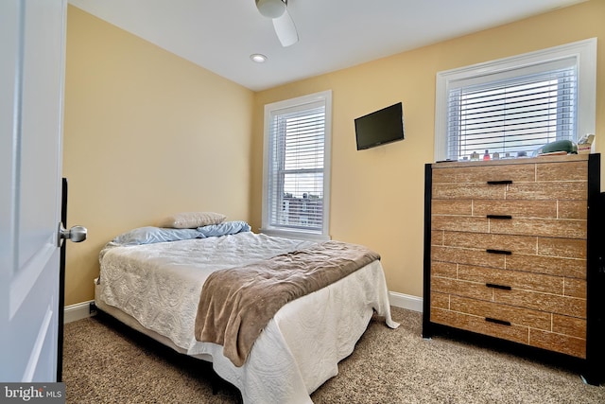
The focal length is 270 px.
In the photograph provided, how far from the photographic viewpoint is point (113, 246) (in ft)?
7.87

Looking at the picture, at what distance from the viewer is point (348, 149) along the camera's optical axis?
3.28 m

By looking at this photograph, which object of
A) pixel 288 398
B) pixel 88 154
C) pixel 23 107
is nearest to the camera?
pixel 23 107

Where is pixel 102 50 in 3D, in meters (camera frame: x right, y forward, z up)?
(-1.86, 2.51, 1.40)

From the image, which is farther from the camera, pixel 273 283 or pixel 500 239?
pixel 500 239

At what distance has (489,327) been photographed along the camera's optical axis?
78.4 inches

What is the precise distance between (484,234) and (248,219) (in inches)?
119

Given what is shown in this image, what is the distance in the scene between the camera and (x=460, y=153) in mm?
2666

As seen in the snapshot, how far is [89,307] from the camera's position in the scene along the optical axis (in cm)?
246

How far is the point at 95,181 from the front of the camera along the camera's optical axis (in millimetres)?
2484

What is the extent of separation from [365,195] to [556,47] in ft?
6.65

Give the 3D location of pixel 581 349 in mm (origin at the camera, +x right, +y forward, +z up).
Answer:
(1757, 1702, -927)

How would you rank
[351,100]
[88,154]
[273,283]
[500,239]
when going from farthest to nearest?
[351,100] → [88,154] → [500,239] → [273,283]

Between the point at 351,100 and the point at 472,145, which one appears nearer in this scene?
the point at 472,145

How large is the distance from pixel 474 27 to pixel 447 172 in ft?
4.81

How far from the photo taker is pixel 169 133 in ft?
10.00

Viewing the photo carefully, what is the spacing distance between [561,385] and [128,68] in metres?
4.26

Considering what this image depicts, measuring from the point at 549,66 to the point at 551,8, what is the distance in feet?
1.48

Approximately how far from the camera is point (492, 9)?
225 cm

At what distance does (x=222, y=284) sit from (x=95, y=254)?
178 cm

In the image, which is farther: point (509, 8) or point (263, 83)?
point (263, 83)

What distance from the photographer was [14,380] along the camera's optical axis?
0.39 m

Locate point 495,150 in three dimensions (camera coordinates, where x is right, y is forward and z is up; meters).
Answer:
(1.79, 2.50, 0.47)
